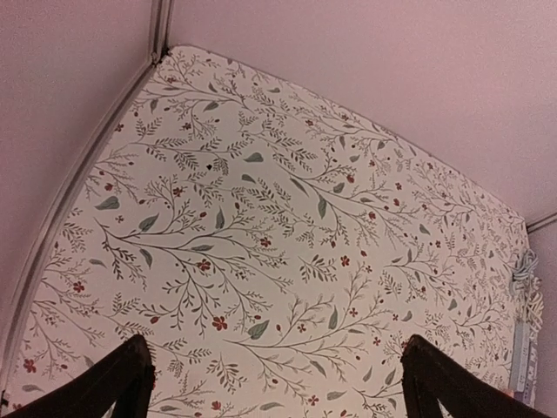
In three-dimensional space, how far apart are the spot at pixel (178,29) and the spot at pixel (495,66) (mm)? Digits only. 599
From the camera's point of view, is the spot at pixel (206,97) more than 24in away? no
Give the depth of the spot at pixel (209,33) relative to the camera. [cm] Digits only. 48.8
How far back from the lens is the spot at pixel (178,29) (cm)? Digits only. 48.3
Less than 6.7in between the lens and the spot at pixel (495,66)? no
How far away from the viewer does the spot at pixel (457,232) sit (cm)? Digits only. 56.6
